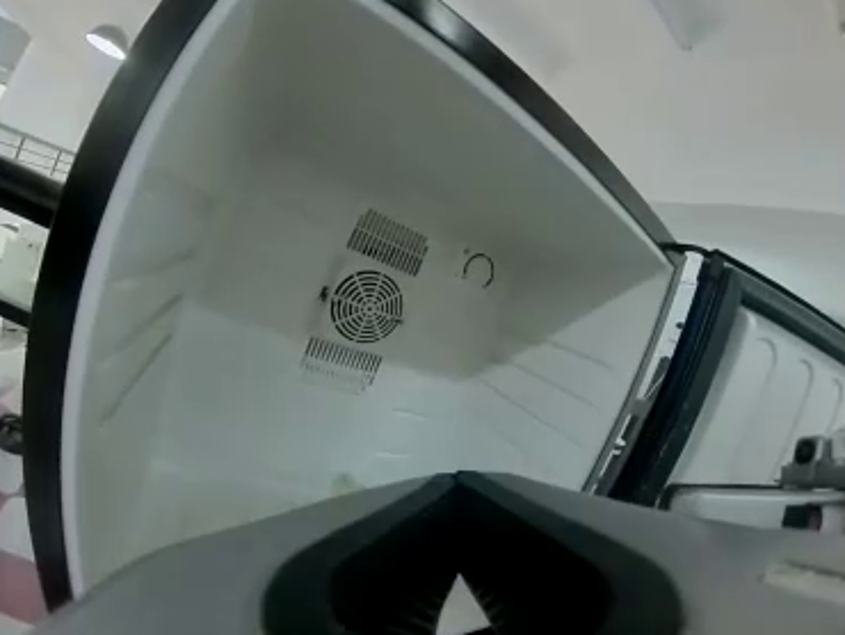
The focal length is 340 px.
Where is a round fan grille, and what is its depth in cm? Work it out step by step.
Pixel: (366, 304)
Endpoints: (330, 307), (403, 307)
Apparent span = 403 - 330 = 73 px
Real span ≈ 8.5 cm
Depth = focal length * real span / apparent span = 340 * 8.5 / 73 = 39.6 cm
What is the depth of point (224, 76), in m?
0.143
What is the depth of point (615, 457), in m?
0.292
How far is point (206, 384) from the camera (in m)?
0.324
